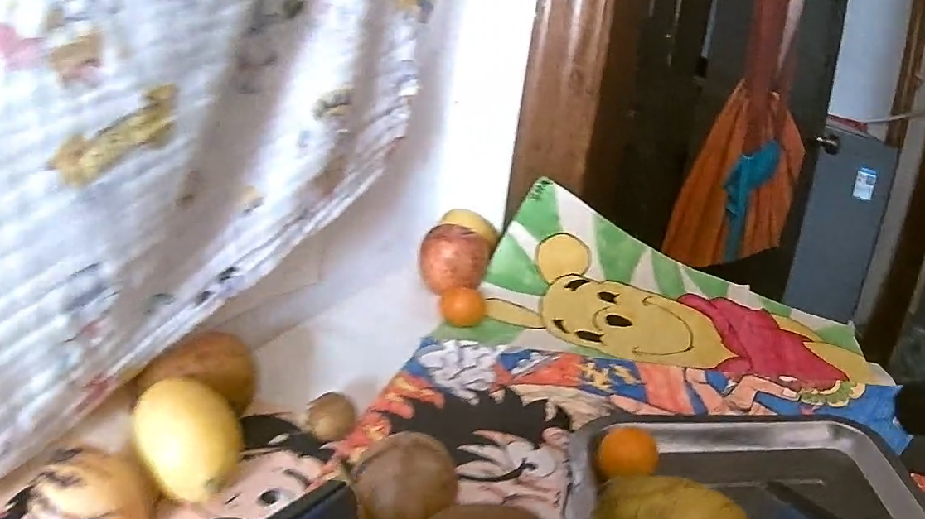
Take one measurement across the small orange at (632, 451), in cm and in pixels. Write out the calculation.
Actual size ≈ 3.4 cm
Edges: (595, 456), (657, 448)
Apparent size = √((657 − 595)² + (456 − 448)²) = 63 px
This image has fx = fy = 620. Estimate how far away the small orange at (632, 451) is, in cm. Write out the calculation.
Distance = focal length × actual size ÷ apparent size = 620 × 3.4 ÷ 63 = 33.5 cm
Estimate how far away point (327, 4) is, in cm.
32.7
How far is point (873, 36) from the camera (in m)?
1.95
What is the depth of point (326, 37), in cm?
33.4
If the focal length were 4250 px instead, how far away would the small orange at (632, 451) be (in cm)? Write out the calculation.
Distance = focal length × actual size ÷ apparent size = 4250 × 3.4 ÷ 63 = 229.4 cm
